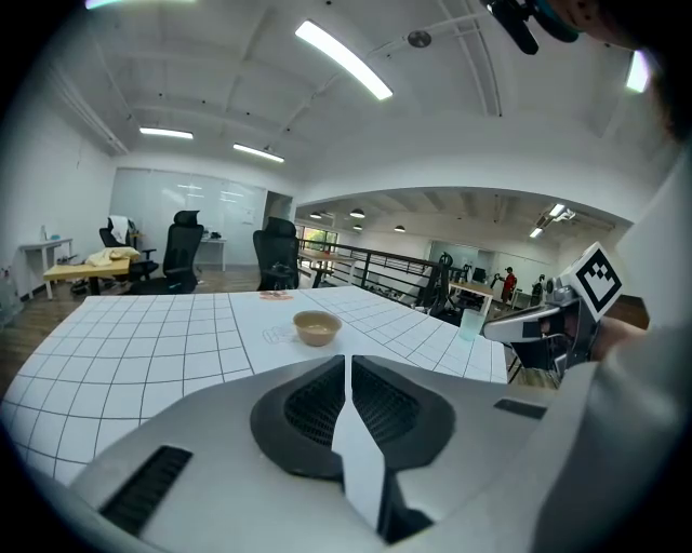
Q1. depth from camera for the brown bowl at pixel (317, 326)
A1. 420 mm

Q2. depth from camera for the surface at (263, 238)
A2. 1308 mm

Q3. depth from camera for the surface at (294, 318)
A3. 370 mm

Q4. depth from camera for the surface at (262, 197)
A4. 4320 mm

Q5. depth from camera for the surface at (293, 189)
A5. 4821 mm

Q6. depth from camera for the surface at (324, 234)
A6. 5835 mm

